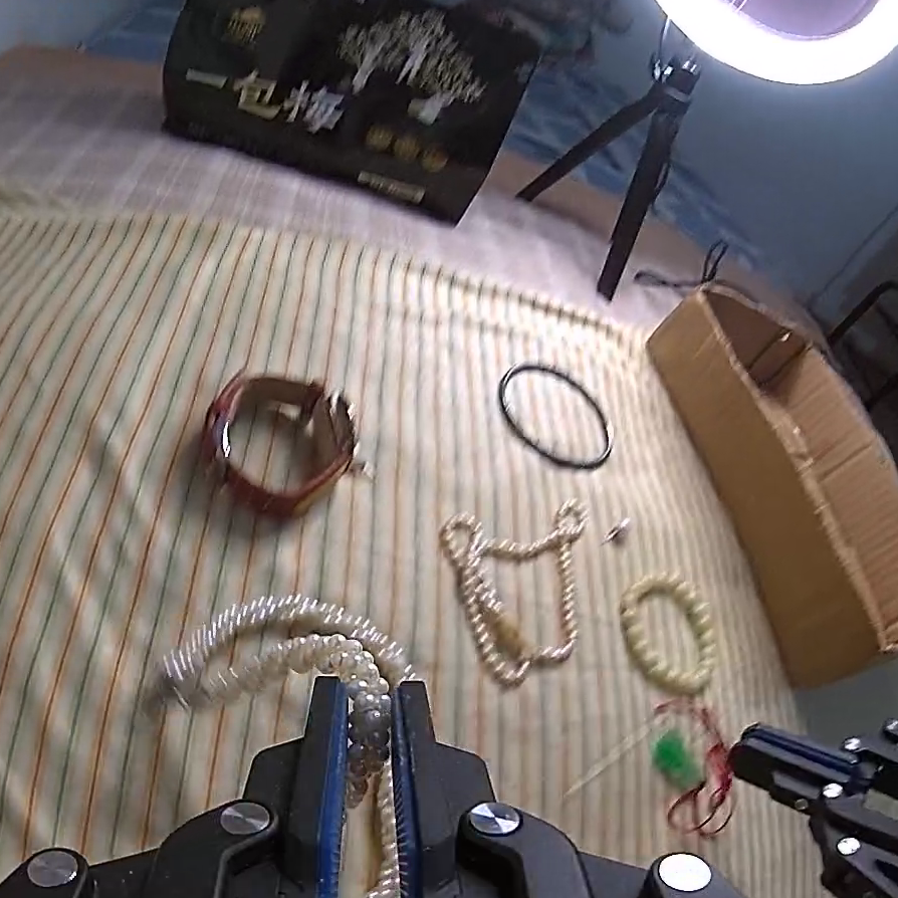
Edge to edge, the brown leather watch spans 2.3 inches.
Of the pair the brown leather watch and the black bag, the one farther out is the black bag.
